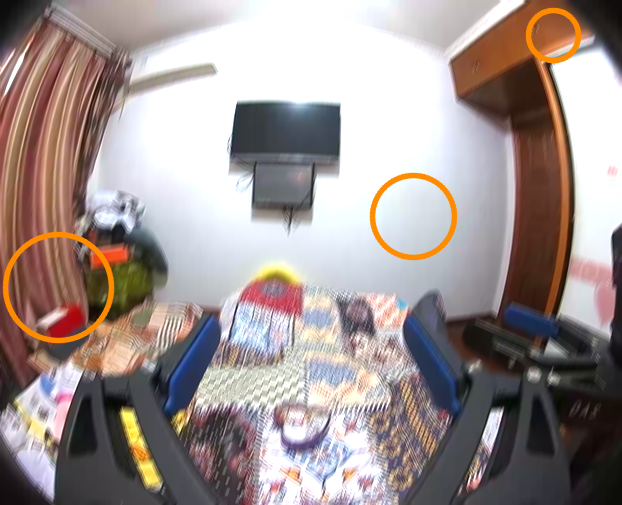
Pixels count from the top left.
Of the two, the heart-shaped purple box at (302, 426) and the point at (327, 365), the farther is the point at (327, 365).
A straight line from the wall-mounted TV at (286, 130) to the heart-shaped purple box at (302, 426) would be 5.2 feet long.
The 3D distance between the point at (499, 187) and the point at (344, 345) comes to 6.8 feet.
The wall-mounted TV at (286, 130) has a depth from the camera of 4.8 feet.
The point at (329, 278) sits 5.7 feet from the camera.
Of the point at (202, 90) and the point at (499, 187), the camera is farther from the point at (499, 187).
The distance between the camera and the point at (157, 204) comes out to 5.1 feet.
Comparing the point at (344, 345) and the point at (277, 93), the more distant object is the point at (277, 93).
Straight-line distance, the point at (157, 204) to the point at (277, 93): 4.0 feet.
